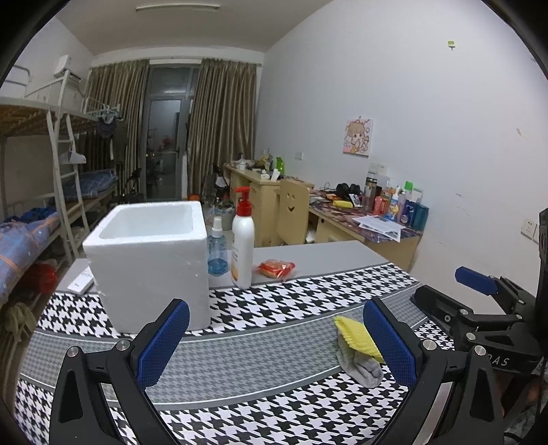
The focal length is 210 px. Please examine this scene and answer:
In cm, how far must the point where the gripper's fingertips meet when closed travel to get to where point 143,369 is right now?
9.0

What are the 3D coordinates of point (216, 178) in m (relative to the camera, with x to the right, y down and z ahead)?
(-0.917, -0.934, 3.105)

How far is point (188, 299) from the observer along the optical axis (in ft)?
0.886

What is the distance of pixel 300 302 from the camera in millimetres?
402

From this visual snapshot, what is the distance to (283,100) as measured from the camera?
2.513 metres

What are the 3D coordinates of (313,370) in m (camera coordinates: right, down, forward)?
(0.055, 0.188, 0.256)

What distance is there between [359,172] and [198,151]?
2.847 metres

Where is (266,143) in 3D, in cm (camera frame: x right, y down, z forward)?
(-13.8, -150.8, 311.6)

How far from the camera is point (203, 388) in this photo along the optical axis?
20.7 centimetres

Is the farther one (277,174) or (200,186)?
(200,186)

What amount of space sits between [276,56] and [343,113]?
7.301 ft

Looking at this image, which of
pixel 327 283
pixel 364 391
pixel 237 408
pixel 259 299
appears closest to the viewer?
pixel 237 408

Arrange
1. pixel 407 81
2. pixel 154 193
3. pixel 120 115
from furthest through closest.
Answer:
pixel 154 193 → pixel 120 115 → pixel 407 81

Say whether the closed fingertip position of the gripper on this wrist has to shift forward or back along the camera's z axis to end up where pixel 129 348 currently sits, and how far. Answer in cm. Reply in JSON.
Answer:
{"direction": "back", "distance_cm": 6.9}

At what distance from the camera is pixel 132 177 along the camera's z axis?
2.140m

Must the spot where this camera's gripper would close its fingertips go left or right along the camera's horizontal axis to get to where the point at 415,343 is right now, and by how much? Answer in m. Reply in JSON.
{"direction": "right", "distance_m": 0.058}

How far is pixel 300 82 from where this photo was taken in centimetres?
207.0

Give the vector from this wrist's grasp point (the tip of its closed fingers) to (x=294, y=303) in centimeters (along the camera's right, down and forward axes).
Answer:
(3.6, 9.1, 26.4)

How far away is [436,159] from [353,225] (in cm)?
71.0

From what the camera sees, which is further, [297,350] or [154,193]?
[154,193]

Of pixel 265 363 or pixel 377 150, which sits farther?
pixel 377 150

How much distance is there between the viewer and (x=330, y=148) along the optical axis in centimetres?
178.8

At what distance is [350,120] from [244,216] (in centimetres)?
161.6

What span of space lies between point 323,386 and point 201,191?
12.267 ft

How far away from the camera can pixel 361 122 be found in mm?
1387

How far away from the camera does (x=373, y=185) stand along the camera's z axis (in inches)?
47.19

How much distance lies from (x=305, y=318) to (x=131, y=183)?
142.58 inches
